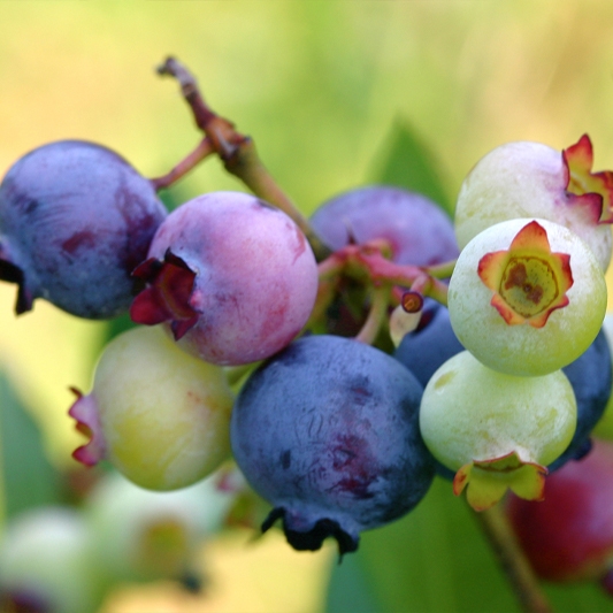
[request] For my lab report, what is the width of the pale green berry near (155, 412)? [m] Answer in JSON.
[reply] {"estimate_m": 0.012}
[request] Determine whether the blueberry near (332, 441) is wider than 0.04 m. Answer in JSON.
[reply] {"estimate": false}
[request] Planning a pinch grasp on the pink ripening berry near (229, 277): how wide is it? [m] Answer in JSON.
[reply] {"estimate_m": 0.012}
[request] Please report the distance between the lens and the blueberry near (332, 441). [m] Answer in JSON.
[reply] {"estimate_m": 0.087}
